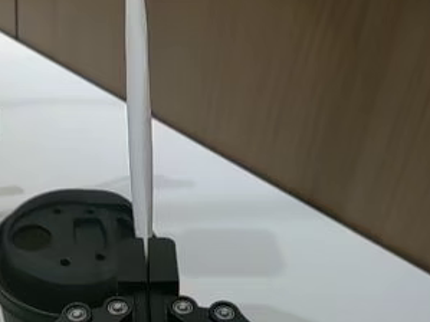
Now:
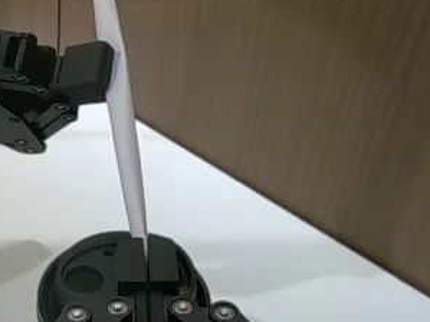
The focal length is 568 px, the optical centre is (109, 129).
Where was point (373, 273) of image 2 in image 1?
[329, 227]
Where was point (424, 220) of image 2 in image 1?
[378, 172]
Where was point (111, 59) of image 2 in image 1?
moved
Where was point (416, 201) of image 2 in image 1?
[369, 154]
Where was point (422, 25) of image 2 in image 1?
out of view
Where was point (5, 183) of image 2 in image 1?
out of view
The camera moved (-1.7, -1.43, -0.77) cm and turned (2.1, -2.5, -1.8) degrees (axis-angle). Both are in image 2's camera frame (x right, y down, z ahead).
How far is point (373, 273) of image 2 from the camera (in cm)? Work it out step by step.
In image 1: (329, 227)
Lens distortion: small
Corrected for the turn = (329, 227) rotated by (-2.1, 2.5, 1.8) degrees = (356, 258)
Disparity in x = 356 - 373 = -17 px
Pixels from centre = 356 - 109 = 247 px
Depth = (focal length * move right - pixels from centre * move ahead) / disparity = (568 * (-1.7) - 247 * (-0.77)) / (-17) = (-965.6 - (-190.19)) / (-17) = -775.41 / (-17) = 45.6 cm
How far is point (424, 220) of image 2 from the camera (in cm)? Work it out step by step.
In image 1: (378, 172)
Lens distortion: too large to triangulate
Depth ~ 43.2 cm
